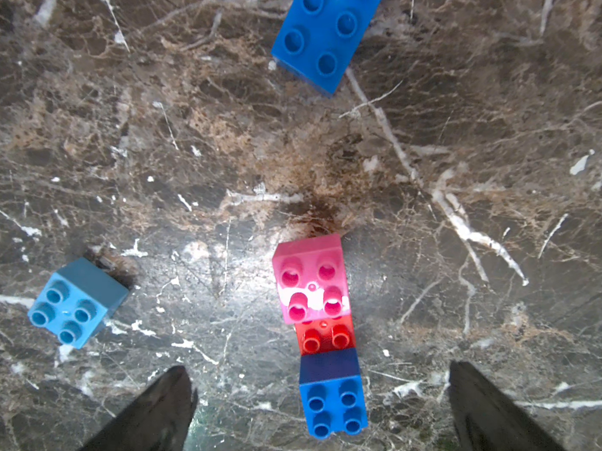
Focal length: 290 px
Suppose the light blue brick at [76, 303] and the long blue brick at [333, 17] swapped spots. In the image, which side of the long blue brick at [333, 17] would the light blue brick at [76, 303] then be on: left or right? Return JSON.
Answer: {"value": "right"}
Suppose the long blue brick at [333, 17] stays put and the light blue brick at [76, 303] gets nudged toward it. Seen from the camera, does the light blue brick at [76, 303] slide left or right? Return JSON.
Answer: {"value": "right"}
